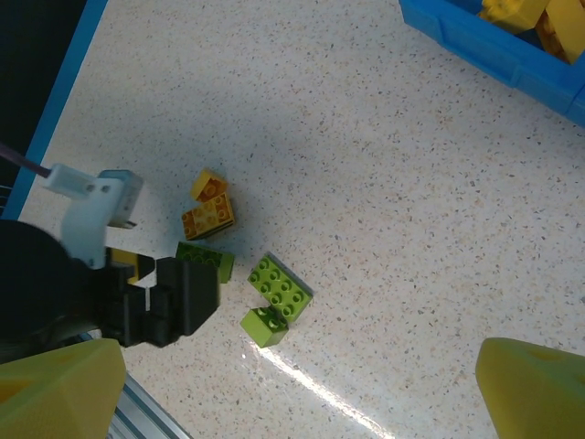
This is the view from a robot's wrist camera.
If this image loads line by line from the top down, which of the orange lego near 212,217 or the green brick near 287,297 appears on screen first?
the orange lego
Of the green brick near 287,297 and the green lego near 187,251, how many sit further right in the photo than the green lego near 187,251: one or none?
one
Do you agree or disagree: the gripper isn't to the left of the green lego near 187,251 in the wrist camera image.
agree
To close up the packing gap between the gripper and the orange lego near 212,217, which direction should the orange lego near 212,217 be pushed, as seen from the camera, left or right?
right
